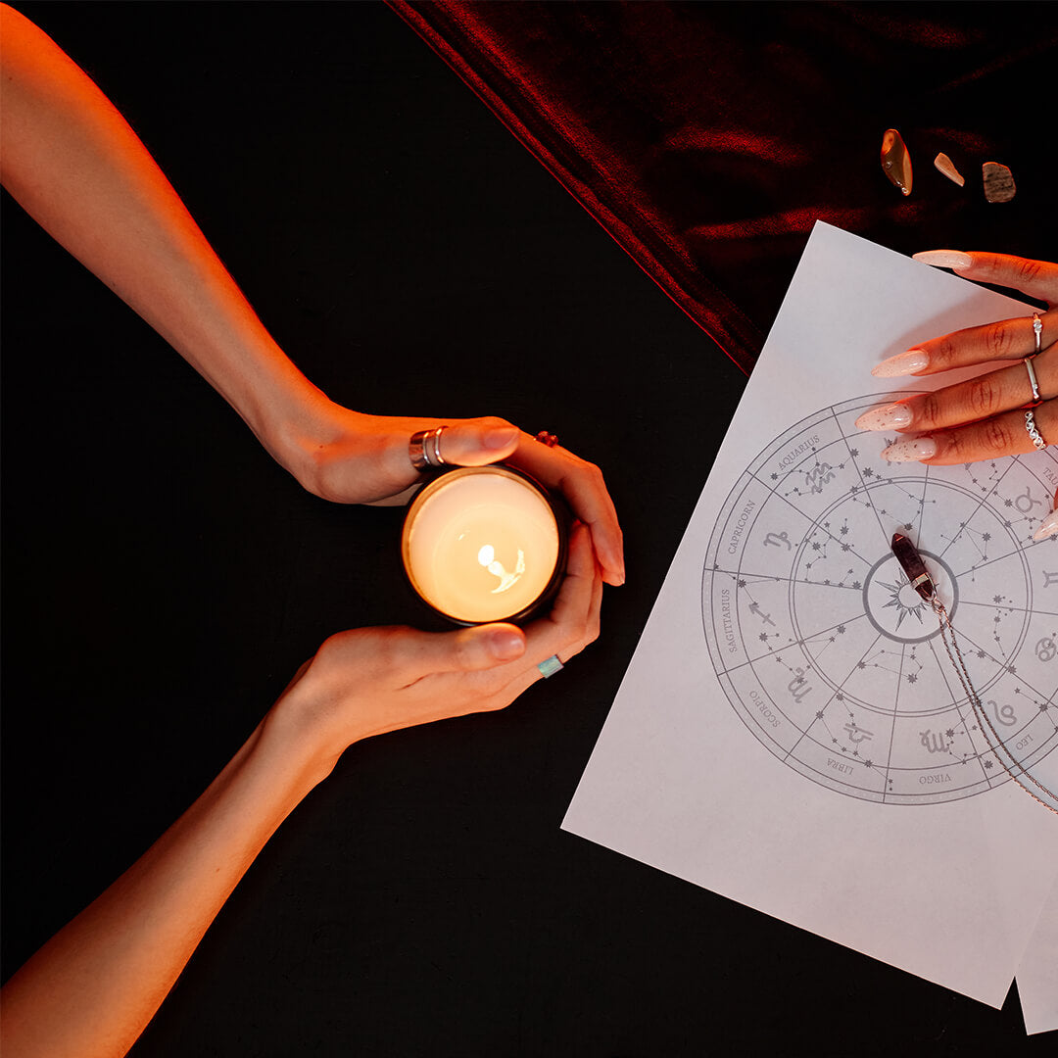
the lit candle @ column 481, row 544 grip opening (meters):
0.07
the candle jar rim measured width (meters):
0.07
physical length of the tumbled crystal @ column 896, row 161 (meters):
0.03
